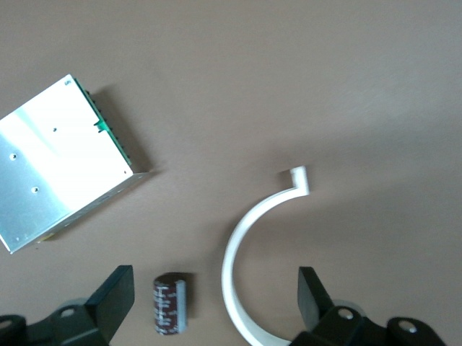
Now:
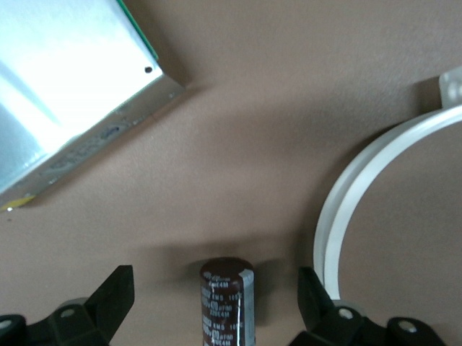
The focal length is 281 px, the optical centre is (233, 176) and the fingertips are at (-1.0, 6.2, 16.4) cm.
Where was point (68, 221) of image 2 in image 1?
[75, 249]
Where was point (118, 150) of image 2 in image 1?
[108, 206]
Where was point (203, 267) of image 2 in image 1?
[155, 278]
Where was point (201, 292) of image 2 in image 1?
[153, 293]
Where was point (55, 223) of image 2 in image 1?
[66, 250]
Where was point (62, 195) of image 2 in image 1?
[72, 233]
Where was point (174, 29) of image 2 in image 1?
[143, 139]
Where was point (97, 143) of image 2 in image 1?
[95, 204]
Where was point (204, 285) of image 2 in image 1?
[154, 289]
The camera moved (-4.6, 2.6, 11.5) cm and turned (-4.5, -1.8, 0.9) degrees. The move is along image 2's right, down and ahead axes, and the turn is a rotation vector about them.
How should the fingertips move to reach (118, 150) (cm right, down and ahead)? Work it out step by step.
In image 1: (108, 206)
Lens distortion: small, but there's too little parallax to triangulate reliably
Depth by eye ~ 16.4 cm
Right of the camera = (x - centre x) * depth / focal length = (118 - 233) * 16.4 / 281 = -6.7 cm
Down from the camera = (y - centre y) * depth / focal length = (150 - 176) * 16.4 / 281 = -1.5 cm
From the fingertips = (right, down, depth) - fingertips = (-6.7, -1.5, 16.4) - (-1.0, 6.2, 16.4) = (-5.7, -7.7, 0.0) cm
Is that point where the fingertips would close? no
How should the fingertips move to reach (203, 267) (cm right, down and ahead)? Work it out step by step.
In image 1: (155, 278)
Lens distortion: small
Without the rotation = (155, 278) rotated by (4.5, 1.8, -0.9) degrees = (168, 254)
Shift in x = 168 - 203 = -35 px
Pixels from centre = 168 - 233 = -65 px
Depth = (focal length * move right - pixels from centre * move ahead) / shift = (281 * (-4.6) - (-65) * 11.5) / (-35) = (-1292.6 - (-747.5)) / (-35) = -545.1 / (-35) = 15.6 cm
Right of the camera = (x - centre x) * depth / focal length = (203 - 233) * 15.6 / 281 = -1.7 cm
Down from the camera = (y - centre y) * depth / focal length = (267 - 176) * 15.6 / 281 = 5.1 cm
From the fingertips = (right, down, depth) - fingertips = (-1.7, 5.1, 15.6) - (-1.0, 6.2, 16.4) = (-0.7, -1.1, -0.8) cm
Is that point where the fingertips would close? maybe
